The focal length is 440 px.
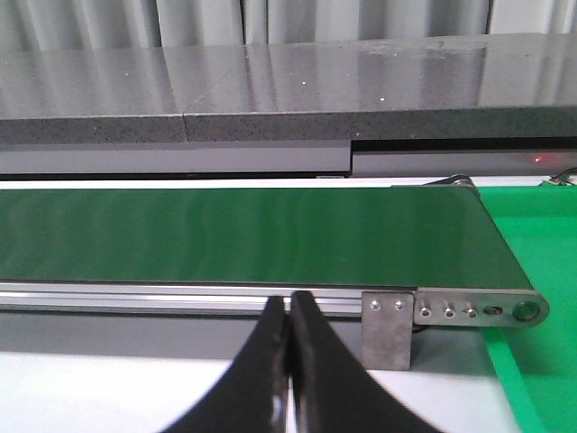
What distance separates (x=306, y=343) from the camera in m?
0.087

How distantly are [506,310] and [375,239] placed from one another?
101mm

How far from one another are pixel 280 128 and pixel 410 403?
37.8cm

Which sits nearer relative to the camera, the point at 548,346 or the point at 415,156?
the point at 548,346

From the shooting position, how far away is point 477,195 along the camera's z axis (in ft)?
1.316

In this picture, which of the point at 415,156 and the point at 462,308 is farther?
the point at 415,156

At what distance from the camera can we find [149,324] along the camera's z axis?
37.6 cm

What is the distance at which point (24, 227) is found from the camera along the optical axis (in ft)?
1.285

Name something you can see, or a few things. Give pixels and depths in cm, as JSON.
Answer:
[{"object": "metal bracket", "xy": [389, 328], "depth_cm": 30.1}, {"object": "green bin", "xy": [533, 361], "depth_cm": 31.4}]

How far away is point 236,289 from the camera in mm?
304

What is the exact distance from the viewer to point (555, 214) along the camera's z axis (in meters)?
0.481

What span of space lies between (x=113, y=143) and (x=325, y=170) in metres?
0.301

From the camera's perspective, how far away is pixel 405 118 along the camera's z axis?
556 mm

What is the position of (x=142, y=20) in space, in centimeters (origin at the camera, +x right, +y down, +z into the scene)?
(-36.3, -47.1, 113.7)

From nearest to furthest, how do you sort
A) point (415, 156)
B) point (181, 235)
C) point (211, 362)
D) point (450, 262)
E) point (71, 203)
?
point (450, 262) → point (211, 362) → point (181, 235) → point (71, 203) → point (415, 156)

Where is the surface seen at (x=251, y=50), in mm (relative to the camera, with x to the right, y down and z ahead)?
(-80, -362, 1036)

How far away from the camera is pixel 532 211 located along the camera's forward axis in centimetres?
48.3

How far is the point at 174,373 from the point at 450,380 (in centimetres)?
19.7
